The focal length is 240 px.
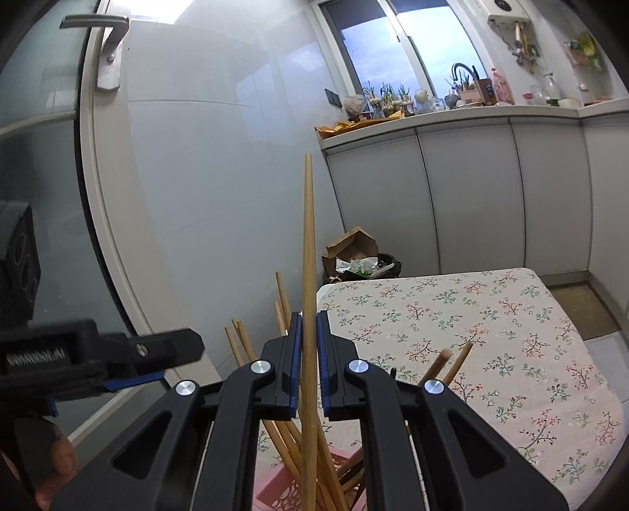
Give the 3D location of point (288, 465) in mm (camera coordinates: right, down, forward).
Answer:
(-17, 159, 138)

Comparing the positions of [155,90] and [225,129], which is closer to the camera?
[155,90]

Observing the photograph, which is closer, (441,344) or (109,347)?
(109,347)

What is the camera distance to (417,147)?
0.791m

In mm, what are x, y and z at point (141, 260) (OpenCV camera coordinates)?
(-211, -1, 251)

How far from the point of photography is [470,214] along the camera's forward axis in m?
0.783

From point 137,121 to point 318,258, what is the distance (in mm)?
716

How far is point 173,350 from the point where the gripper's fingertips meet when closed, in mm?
74

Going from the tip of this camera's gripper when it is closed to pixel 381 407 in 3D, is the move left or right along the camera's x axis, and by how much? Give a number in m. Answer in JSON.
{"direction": "right", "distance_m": 0.019}

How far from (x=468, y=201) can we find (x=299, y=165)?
65.6 centimetres

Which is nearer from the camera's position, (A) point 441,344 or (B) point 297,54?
(A) point 441,344

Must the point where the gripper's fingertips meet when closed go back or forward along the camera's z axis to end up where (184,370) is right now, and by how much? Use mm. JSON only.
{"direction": "forward", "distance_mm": 155}

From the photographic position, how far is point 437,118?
69.1cm

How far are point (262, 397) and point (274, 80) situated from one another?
3.201 feet

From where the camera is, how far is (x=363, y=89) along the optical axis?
4.417 feet

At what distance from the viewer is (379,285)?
1.986 ft

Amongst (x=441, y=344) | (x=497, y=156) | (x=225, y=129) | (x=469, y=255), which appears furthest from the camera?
(x=469, y=255)

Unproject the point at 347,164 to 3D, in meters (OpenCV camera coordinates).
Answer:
(0.158, -0.403, 0.958)

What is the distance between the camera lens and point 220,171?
0.530 meters

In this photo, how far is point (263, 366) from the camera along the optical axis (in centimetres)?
7.7

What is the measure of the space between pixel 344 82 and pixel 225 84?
123.2 cm

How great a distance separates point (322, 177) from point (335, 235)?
0.814 ft

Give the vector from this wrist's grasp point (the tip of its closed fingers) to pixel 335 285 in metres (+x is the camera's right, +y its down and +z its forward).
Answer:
(0.071, 0.033, 0.537)

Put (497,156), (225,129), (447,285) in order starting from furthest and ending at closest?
1. (497,156)
2. (225,129)
3. (447,285)

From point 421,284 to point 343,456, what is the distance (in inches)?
18.44

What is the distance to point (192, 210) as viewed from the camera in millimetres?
467

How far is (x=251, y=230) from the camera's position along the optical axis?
24.09 inches
